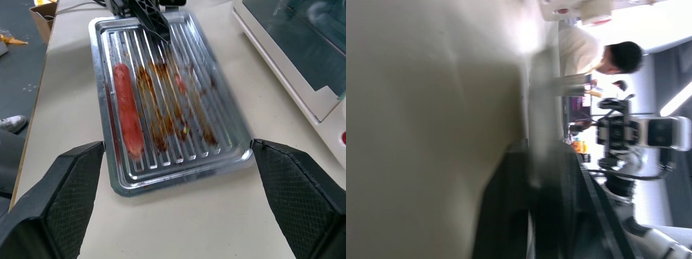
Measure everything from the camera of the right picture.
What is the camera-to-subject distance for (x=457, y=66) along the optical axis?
92 millimetres

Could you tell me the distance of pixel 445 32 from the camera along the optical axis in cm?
8.6

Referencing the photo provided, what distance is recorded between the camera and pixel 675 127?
0.272 metres

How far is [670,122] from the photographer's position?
27.8cm

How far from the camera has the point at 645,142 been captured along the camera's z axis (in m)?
0.290
